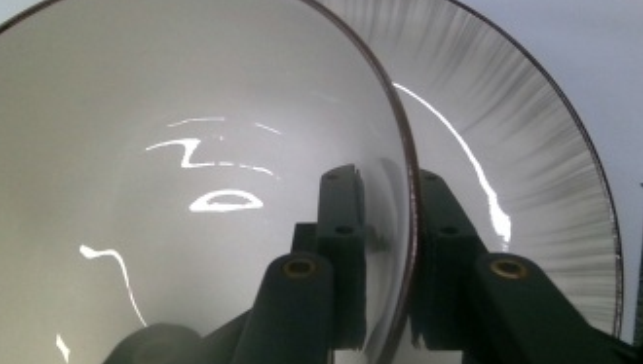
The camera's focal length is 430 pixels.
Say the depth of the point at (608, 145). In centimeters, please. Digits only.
14.2

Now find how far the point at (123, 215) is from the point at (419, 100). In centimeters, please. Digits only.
11.0

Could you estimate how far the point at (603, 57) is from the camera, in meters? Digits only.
0.153

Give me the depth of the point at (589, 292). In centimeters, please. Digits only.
10.3

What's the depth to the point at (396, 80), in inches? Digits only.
5.9

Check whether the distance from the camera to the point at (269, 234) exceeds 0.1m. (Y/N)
Y

